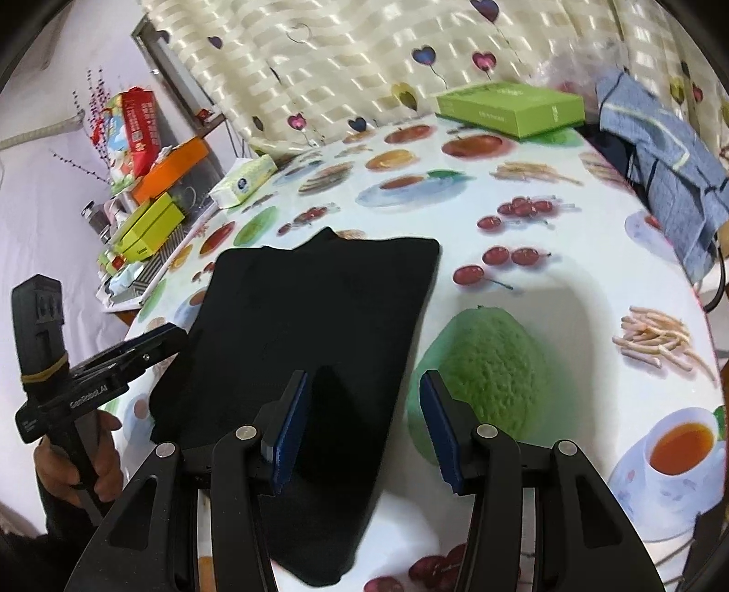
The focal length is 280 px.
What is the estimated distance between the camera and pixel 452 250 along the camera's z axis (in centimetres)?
19.7

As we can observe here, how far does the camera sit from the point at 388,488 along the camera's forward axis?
111 millimetres

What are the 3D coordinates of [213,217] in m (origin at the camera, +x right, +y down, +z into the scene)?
(-0.348, -0.184, 0.573)

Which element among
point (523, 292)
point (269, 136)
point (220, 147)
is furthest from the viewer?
point (220, 147)

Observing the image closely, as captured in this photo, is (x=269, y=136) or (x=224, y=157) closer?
(x=269, y=136)

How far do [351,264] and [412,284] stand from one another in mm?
57

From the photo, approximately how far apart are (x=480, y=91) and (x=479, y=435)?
0.481m

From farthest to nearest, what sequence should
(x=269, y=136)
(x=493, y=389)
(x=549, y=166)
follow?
(x=269, y=136) → (x=549, y=166) → (x=493, y=389)

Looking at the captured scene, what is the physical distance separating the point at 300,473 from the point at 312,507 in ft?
0.065

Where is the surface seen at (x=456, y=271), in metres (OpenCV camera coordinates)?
(0.062, -0.017, 0.183)

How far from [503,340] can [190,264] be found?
1.619ft

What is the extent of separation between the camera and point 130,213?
749 millimetres

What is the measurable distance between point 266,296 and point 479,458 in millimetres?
209

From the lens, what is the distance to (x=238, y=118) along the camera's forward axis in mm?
498

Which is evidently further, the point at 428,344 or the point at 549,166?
the point at 549,166

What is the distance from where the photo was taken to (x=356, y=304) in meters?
0.191

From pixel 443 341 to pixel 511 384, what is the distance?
0.046 metres

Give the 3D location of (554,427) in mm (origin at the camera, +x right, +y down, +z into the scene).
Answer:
(86, 58, 97)

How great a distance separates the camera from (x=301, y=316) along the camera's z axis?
8.01 inches

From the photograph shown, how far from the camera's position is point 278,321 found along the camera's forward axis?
0.209 meters

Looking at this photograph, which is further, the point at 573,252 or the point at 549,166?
the point at 549,166

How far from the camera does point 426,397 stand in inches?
3.97

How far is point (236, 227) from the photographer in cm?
43.9
